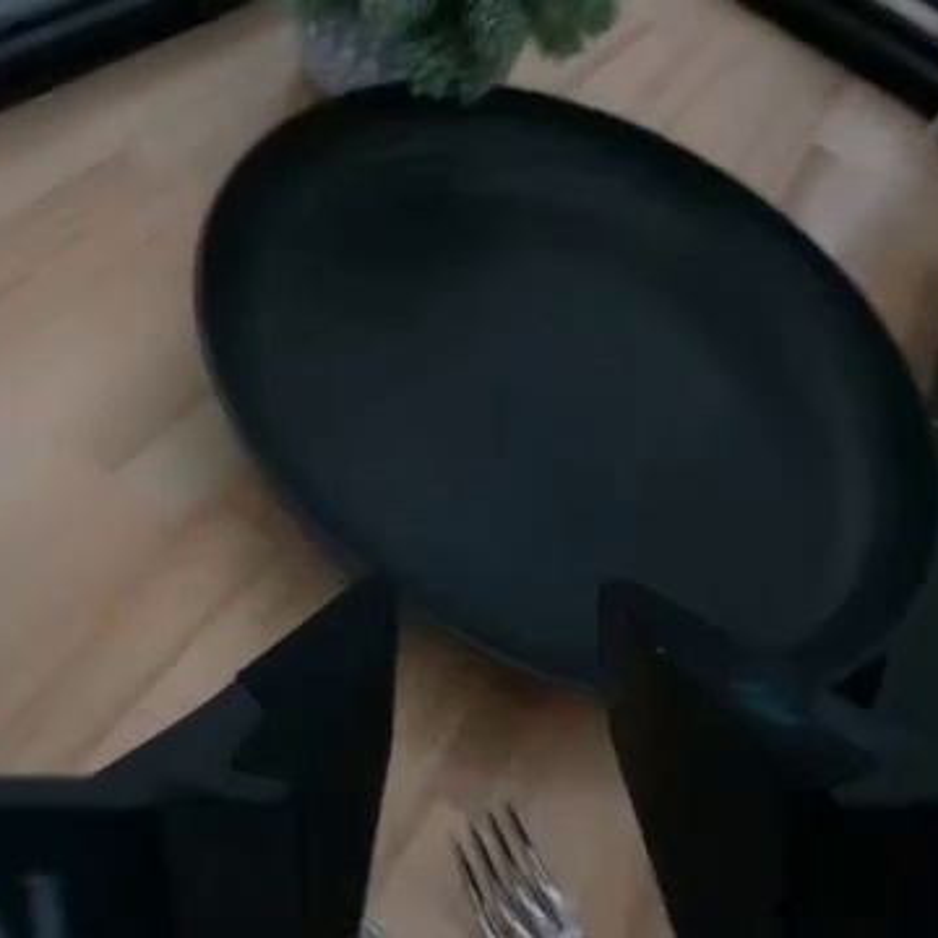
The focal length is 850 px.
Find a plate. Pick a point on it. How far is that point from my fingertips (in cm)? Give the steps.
Where the fingertips would meet: pixel (511, 624), depth ~ 11.0 cm
Plate: pixel (558, 392), depth ~ 29.0 cm
Forward = object depth - fingertip depth = 29.0 - 11.0 = 18.0 cm
Right of the fingertips ~ 3.3 cm
Down from the fingertips ~ -4.8 cm
Distance = sqrt(forward**2 + right**2 + down**2) = sqrt(18.0**2 + 3.3**2 + (-4.8)**2) = 18.9 cm
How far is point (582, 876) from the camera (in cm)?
20.9
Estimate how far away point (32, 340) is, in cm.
24.7
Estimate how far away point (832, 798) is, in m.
0.06
